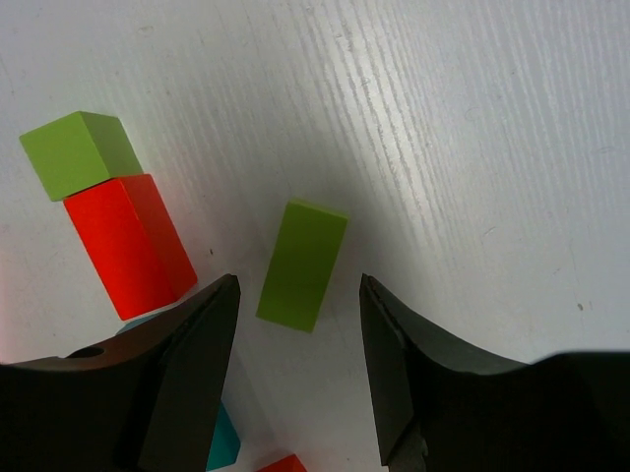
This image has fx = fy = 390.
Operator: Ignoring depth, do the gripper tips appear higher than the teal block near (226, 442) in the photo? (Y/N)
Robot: Y.
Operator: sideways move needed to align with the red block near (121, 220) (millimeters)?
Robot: Left by 63 mm.
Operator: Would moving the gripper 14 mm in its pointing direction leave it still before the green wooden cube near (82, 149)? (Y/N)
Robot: Y.
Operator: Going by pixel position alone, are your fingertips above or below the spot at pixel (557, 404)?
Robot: Above.
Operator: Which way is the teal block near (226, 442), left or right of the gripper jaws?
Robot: Left.
